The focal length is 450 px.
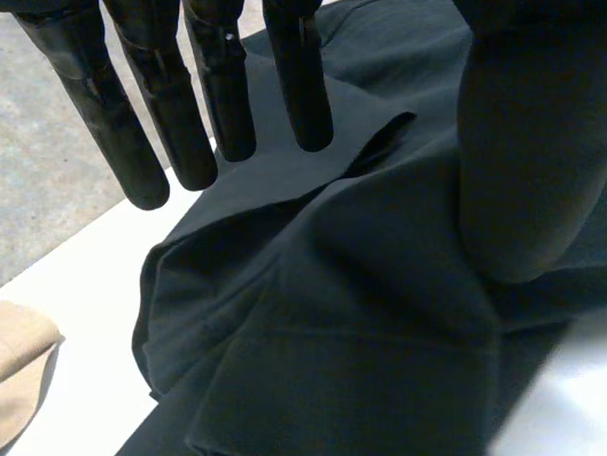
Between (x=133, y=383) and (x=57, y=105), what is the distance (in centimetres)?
48.3

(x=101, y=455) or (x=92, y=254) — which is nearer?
(x=101, y=455)

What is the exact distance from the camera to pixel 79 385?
254 mm

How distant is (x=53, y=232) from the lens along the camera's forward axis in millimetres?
597

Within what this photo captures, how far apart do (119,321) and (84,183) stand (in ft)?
1.24

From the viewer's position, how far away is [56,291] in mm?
429

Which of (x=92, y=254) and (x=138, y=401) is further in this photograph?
(x=92, y=254)

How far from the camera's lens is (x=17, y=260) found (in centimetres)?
57.8

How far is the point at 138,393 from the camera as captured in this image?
0.22m

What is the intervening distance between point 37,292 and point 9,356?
0.20 m

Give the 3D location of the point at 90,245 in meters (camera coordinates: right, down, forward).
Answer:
(-0.249, 0.020, 0.516)

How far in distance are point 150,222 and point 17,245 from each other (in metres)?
0.25

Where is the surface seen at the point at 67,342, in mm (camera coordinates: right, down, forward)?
(-167, 81, 310)

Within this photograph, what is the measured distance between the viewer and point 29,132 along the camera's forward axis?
0.56 m

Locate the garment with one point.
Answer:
[358,334]

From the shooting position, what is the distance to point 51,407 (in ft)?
0.82

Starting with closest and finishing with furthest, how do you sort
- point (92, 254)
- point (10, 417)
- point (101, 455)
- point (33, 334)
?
point (101, 455) → point (10, 417) → point (33, 334) → point (92, 254)

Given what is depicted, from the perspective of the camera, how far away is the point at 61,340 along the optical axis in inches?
12.53
